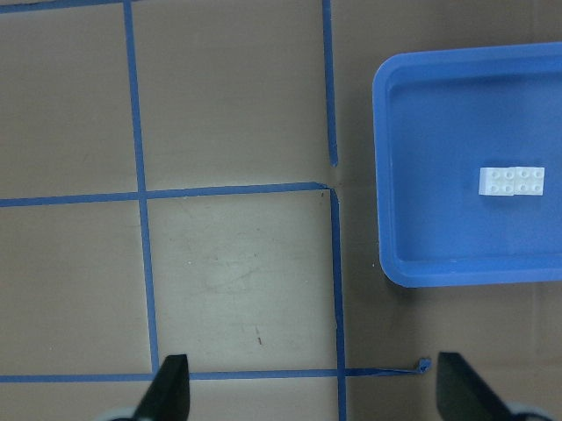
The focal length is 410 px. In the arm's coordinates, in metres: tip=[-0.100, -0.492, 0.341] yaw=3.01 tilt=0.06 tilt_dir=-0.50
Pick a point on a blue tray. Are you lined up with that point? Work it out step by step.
Blue tray: at (457, 111)
Going straight down, the gripper lands at: (310, 234)
Gap right in the picture ≈ 0.177 m
Gap up in the picture ≈ 0.148 m
Picture right, in the arm's axes = (cos(yaw), sin(yaw)) = (cos(3.01), sin(3.01)) = (-0.991, 0.131)
Picture up, in the arm's axes = (-sin(yaw), cos(yaw)) = (-0.131, -0.991)
Move = gap right · picture right + gap up · picture up = 0.177 · (-0.991, 0.131) + 0.148 · (-0.131, -0.991) = (-0.195, -0.123) m
Goal = tip + move = (-0.100, -0.492) + (-0.195, -0.123) = (-0.295, -0.615) m
Length of the move = √((-0.195)² + (-0.123)²) = 0.231 m
Lined up (within 0.02 m)? 0.231 ≥ 0.02, so no
